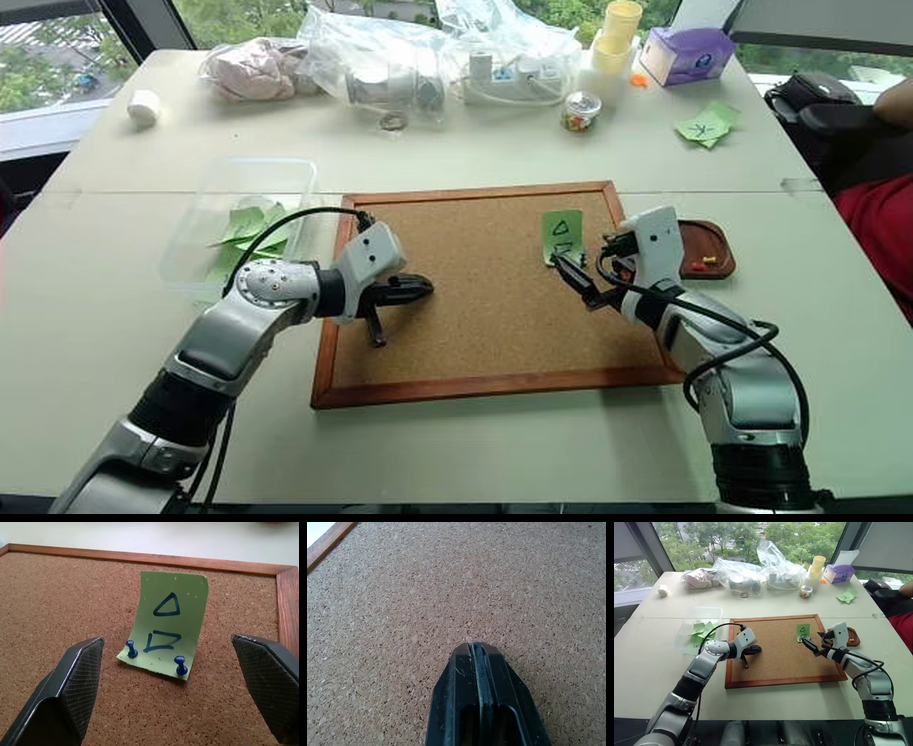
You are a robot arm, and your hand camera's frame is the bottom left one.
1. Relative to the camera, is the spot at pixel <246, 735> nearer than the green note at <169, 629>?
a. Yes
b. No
a
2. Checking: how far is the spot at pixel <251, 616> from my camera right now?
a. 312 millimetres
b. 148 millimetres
b
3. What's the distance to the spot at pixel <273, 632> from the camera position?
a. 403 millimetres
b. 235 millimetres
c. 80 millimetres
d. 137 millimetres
d
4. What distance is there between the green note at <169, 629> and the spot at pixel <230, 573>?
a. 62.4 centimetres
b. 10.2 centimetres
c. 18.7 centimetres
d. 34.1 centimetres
b
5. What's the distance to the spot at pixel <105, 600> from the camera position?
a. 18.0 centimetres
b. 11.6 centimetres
a
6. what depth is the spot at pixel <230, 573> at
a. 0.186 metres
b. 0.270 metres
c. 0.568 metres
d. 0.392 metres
a
